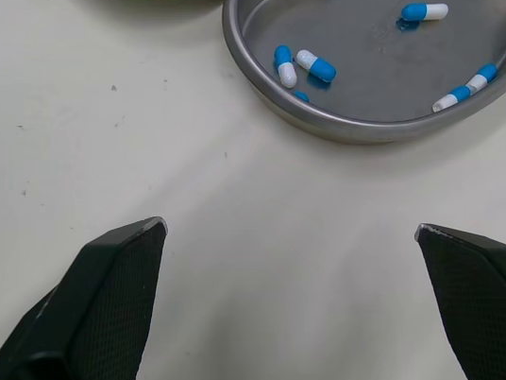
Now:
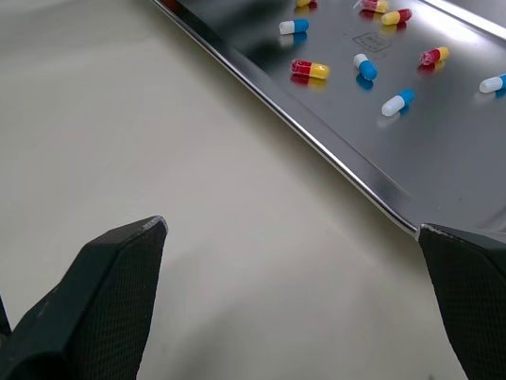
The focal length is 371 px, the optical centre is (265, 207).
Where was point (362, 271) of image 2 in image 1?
[70, 20]
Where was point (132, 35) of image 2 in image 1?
out of view
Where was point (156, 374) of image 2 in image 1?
out of view
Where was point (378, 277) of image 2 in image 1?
[82, 23]
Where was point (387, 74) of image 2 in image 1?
out of view
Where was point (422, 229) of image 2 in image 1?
on the gripper
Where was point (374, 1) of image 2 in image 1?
out of view
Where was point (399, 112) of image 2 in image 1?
out of view
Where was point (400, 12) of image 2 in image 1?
out of view
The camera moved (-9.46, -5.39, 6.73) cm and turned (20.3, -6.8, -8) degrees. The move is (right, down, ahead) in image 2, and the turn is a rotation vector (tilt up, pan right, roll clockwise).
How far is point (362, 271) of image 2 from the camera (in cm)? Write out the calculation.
Match in image 1: (70, 20)
Lens distortion: small
With the camera's turn undone = (70, 20) rotated by (-20.3, 6.8, 8) degrees = (155, 152)
Disparity in x = 155 - 362 = -207 px
Pixels from centre = 155 - 265 = -110 px
Depth = (focal length * move right - pixels from centre * move ahead) / disparity = (371 * (-9.46) - (-110) * 6.73) / (-207) = (-3509.66 - (-740.3)) / (-207) = -2769.36 / (-207) = 13.4 cm
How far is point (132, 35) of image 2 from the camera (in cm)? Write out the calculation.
Match in image 1: out of view, so can't triangulate
Estimated depth ~ 23.1 cm
